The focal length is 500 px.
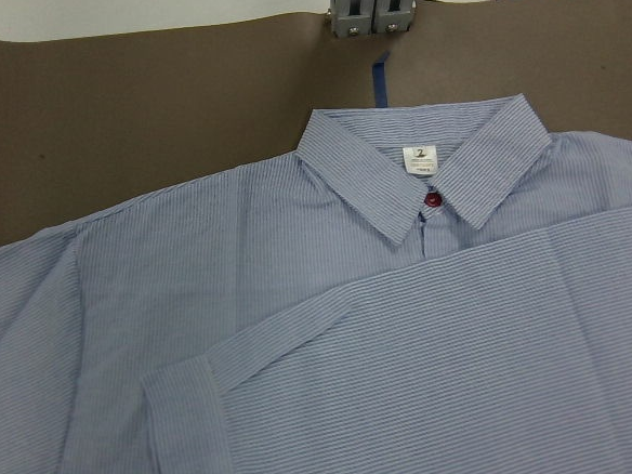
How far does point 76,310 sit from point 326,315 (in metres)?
0.18

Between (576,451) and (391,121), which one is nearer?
(576,451)

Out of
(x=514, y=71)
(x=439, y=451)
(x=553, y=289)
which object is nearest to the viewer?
(x=439, y=451)

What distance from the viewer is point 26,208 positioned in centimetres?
38.3

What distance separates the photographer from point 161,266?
364 millimetres

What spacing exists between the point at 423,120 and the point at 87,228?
0.27 metres

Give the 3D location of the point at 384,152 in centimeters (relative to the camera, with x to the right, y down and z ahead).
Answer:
(5.4, -6.7, 39.2)

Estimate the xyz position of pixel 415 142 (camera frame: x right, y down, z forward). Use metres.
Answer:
(0.078, -0.074, 0.393)

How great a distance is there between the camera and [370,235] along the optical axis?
369 millimetres

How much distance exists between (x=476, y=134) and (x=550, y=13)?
0.15 metres

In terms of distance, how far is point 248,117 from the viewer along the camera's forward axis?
405 mm

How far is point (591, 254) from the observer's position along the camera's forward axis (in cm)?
35.9

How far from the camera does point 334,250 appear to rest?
36.7 cm

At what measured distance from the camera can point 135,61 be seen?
42.5cm

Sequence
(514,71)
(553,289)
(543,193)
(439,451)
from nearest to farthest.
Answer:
(439,451) < (553,289) < (543,193) < (514,71)

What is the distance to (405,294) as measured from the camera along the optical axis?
351 mm

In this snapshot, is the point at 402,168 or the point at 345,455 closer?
the point at 345,455

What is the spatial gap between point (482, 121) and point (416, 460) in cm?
25.4

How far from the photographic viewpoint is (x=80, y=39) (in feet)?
1.43

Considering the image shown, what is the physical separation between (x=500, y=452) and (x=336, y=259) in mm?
162

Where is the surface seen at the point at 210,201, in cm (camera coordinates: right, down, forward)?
(-8.1, -2.7, 38.0)

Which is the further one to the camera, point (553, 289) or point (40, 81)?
point (40, 81)

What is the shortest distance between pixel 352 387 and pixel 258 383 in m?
0.06
